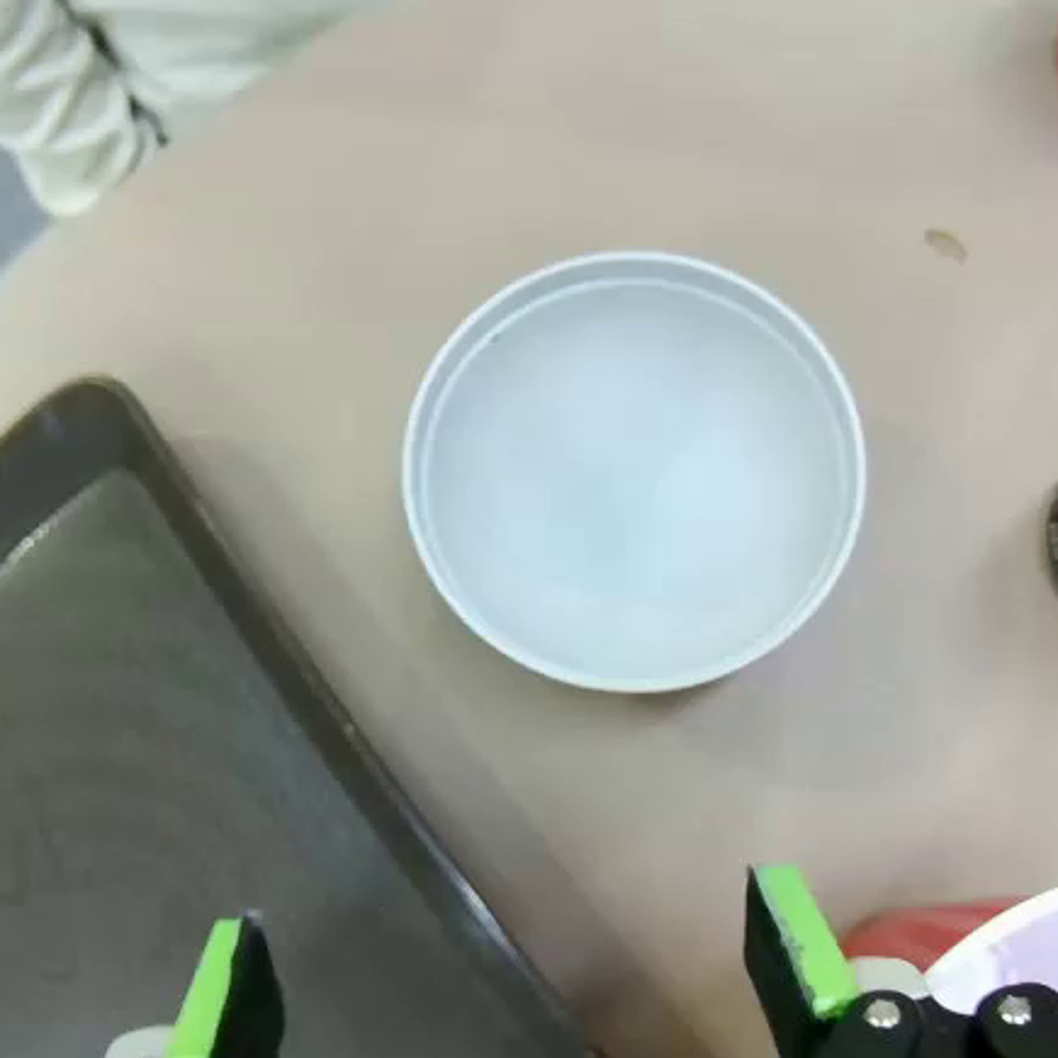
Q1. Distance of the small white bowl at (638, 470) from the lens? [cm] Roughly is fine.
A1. The small white bowl at (638, 470) sits about 25 cm away.

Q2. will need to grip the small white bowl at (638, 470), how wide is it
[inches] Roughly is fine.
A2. Best guess: 4 in.

